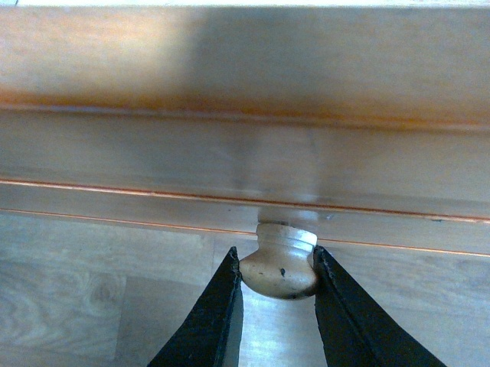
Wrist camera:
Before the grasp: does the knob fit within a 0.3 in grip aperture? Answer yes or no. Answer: No.
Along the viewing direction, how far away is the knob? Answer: Roughly 3.4 in from the viewpoint.
